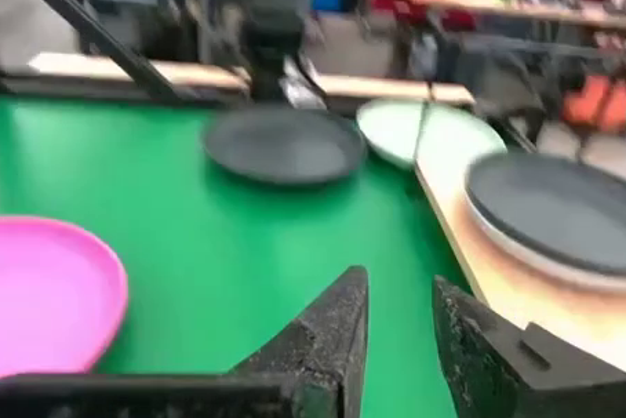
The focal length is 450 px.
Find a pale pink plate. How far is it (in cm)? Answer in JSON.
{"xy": [19, 284], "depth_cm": 31.0}
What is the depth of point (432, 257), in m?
0.405
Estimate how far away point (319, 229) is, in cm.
41.6
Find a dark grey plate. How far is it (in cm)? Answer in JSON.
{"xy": [283, 145], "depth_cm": 52.8}
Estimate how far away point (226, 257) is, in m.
0.367
